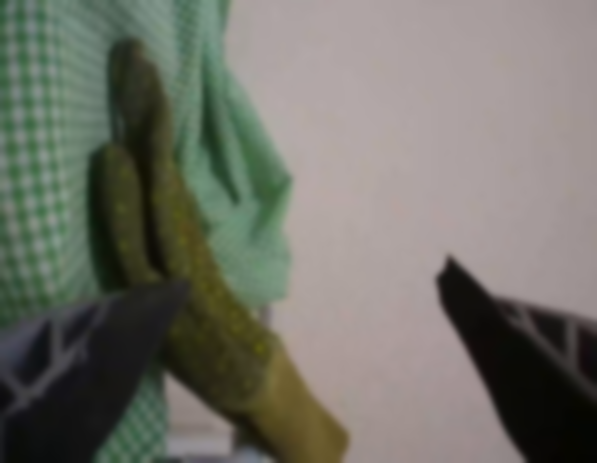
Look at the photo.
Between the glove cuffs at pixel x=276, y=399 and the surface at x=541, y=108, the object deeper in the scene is the surface at x=541, y=108.
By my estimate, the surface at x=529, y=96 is 48.8 cm from the camera.
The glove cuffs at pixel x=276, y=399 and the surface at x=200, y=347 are 4.5 cm apart.
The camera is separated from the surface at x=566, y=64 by 48.9 cm.
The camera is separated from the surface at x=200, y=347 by 16.1 cm.
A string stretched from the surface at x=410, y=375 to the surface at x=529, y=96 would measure 39.1 cm.
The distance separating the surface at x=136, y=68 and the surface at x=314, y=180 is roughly 31.4 cm.
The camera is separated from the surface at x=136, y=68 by 17.4 cm.
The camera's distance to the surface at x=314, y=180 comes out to 47.4 cm.
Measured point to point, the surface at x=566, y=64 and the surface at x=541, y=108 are 7.9 cm apart.
